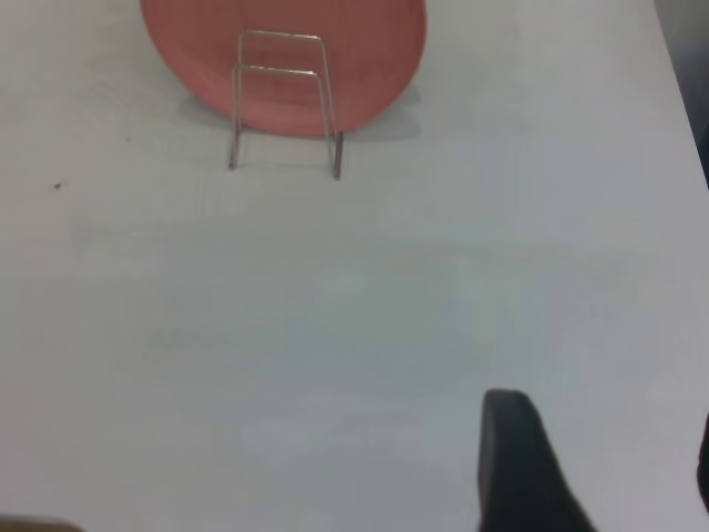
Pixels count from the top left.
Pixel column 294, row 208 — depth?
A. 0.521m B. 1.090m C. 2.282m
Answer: A
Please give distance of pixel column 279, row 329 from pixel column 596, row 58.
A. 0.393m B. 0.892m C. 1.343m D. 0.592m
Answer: A
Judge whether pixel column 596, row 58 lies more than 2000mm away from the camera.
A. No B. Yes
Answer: A
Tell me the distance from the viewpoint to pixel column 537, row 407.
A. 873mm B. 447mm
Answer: B
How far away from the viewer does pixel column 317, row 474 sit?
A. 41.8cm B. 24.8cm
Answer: A
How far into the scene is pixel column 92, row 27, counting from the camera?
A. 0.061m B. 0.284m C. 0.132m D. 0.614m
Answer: D
